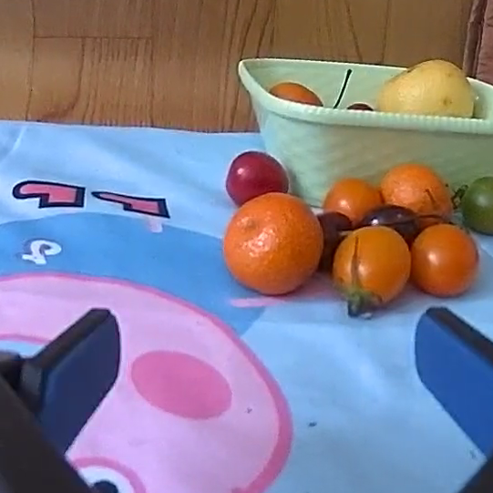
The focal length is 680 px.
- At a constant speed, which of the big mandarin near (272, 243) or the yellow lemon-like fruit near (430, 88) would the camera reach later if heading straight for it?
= the yellow lemon-like fruit
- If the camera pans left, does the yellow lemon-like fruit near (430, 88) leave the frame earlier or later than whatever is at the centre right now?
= earlier
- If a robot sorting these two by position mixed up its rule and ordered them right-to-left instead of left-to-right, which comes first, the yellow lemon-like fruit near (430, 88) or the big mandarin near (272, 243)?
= the yellow lemon-like fruit
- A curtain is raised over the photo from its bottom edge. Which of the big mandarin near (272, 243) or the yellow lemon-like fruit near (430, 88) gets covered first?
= the big mandarin
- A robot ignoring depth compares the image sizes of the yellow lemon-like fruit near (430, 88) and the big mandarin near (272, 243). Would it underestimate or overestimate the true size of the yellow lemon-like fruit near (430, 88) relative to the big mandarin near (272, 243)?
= underestimate
